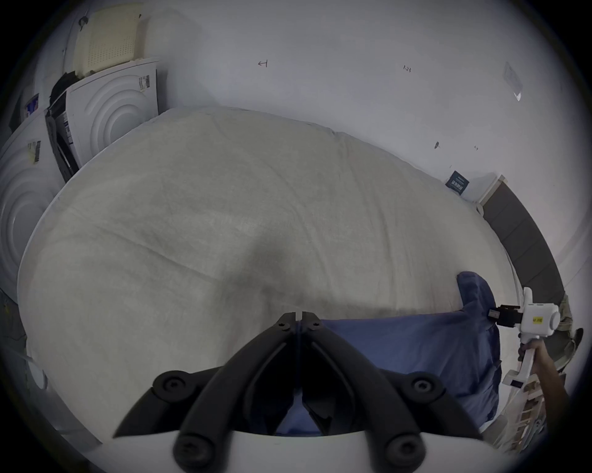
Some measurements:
Estimate how far from the lens the surface at 252,242 is. Use centimeters. Reply in plain English.

I'd estimate 24.8 cm.

Depth reading at the surface at 192,313 in centimeters? Reply in plain English.

About 17.1 cm from the camera.

Estimate the true distance between the surface at 414,281 and the surface at 225,305. Use centimeters. Reply in plain English.

approx 31.9 cm

